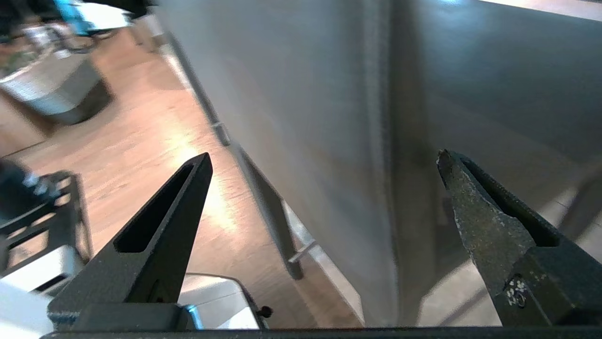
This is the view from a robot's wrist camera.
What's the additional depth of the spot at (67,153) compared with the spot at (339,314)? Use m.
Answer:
0.83
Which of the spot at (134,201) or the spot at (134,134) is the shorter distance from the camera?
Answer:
spot at (134,201)
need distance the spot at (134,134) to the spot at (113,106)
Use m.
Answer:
0.46
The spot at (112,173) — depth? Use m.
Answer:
1.33
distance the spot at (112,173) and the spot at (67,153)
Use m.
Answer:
0.45
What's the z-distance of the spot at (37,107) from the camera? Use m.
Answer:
1.65
